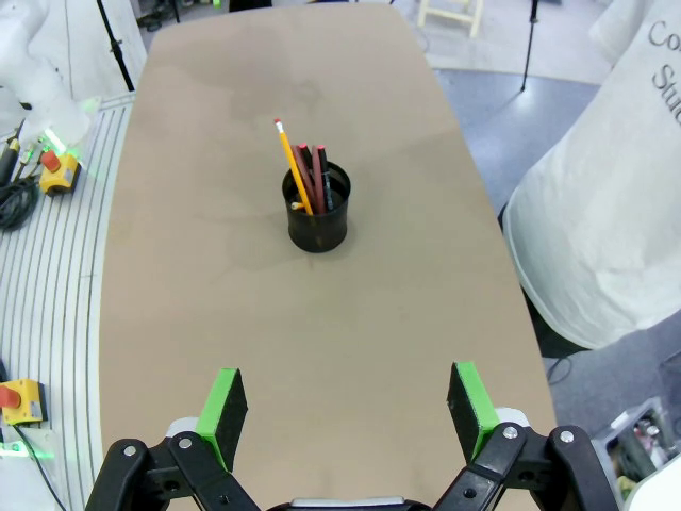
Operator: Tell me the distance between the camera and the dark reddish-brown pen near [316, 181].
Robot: 46.8 centimetres
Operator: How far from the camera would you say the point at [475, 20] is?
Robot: 224.3 centimetres
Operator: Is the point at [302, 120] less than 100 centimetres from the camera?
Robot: Yes
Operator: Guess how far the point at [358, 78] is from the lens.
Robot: 68.3 centimetres
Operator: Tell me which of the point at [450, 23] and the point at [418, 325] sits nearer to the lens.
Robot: The point at [418, 325]
